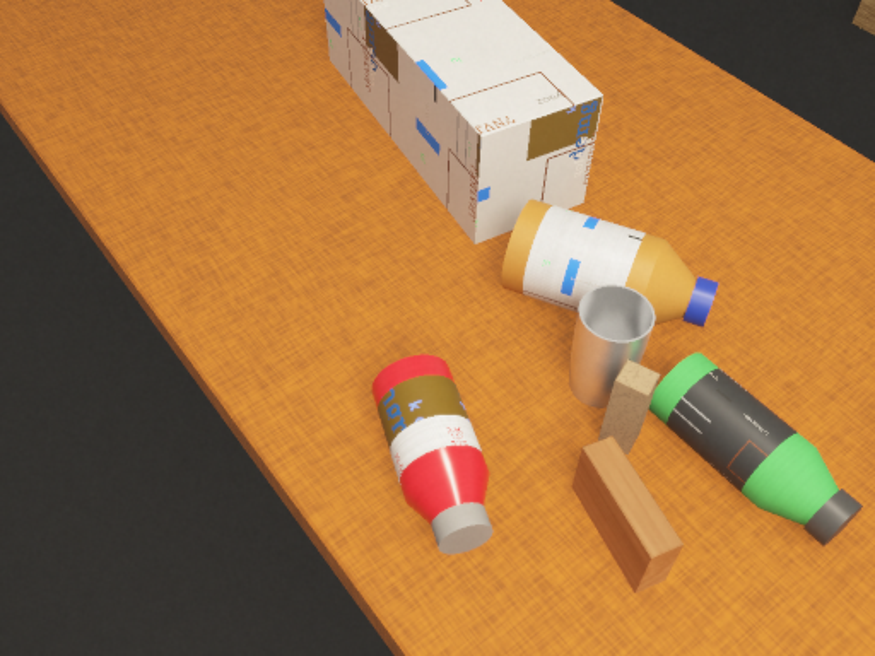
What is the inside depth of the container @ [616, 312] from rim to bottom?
6 centimetres
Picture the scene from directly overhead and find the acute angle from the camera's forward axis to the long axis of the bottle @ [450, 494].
17 deg
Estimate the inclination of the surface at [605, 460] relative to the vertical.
89 deg
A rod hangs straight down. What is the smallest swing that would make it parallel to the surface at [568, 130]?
0 deg
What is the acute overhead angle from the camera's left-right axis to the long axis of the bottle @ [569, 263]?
24 deg
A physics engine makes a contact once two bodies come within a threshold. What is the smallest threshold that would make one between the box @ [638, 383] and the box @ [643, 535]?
2 centimetres
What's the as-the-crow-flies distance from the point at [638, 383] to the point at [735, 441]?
6 centimetres
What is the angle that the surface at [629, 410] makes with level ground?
90 deg
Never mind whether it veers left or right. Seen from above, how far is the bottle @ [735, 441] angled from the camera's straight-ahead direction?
39 deg
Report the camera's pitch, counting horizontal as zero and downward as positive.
51 deg
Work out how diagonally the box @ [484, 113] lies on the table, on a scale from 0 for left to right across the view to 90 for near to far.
62 deg
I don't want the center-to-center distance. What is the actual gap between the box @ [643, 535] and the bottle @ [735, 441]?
5 centimetres
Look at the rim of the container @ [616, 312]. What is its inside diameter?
4 centimetres
